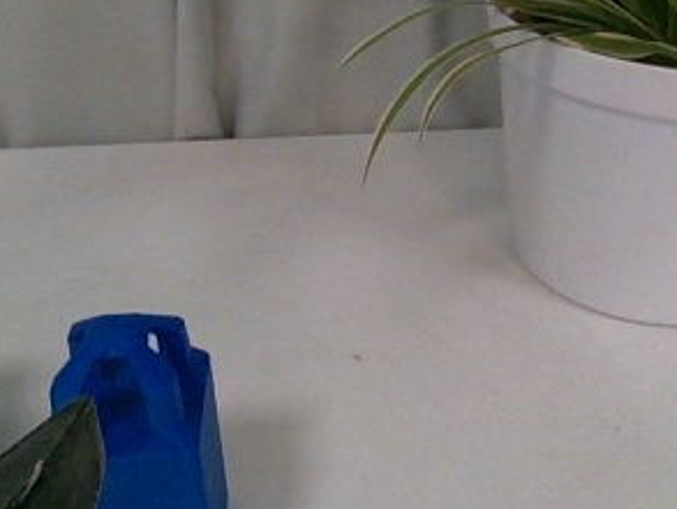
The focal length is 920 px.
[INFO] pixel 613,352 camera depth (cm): 40
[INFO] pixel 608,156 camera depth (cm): 37
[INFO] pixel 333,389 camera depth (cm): 39
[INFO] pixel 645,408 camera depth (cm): 37
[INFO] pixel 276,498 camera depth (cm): 34
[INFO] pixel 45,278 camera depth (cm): 47
